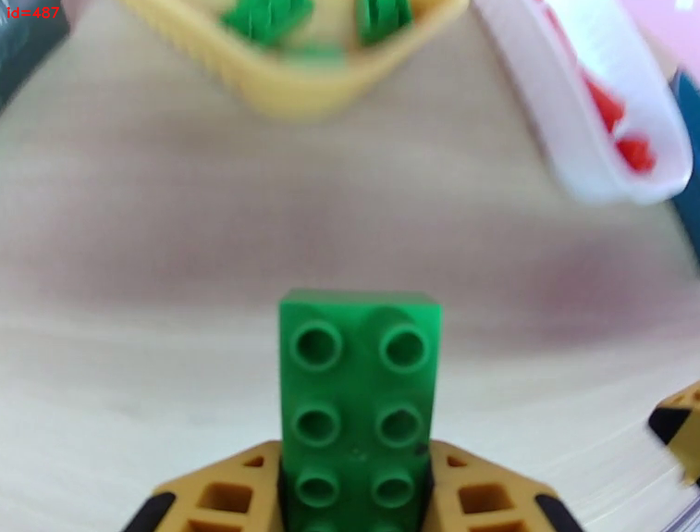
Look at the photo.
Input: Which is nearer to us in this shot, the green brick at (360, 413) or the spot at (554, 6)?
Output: The green brick at (360, 413).
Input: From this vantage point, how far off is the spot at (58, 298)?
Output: 16.5 centimeters.
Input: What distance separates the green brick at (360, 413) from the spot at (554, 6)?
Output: 41.7 centimeters.
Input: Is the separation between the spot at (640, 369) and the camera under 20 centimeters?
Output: No.
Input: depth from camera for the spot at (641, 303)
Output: 26.4 centimeters.
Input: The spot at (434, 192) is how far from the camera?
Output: 22.3 centimeters.
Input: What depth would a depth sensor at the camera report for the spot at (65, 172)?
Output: 17.2 centimeters.
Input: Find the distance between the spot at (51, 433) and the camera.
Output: 15.2 centimeters.
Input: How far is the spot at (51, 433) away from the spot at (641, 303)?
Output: 44.6 centimeters.
